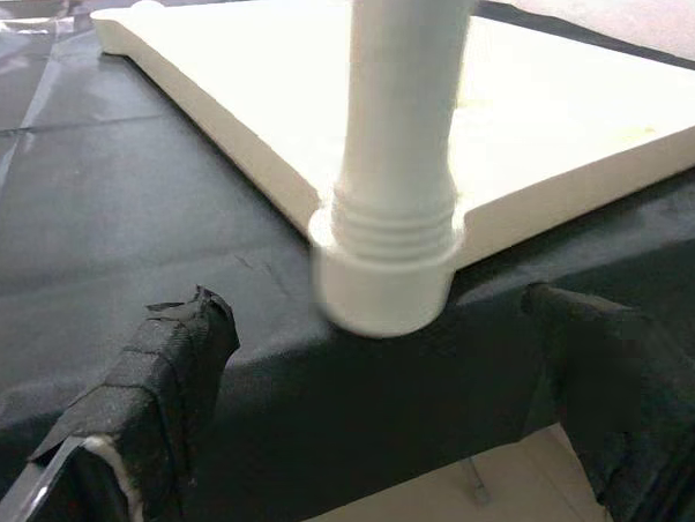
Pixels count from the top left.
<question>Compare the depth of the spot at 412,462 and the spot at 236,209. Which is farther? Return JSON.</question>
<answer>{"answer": "spot at 236,209"}</answer>
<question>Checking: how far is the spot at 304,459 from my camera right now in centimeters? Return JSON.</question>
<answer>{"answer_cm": 19.1}</answer>
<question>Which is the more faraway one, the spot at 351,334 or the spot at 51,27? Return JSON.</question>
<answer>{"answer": "spot at 51,27"}</answer>
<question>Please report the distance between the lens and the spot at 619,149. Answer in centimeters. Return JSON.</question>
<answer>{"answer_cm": 21.0}</answer>
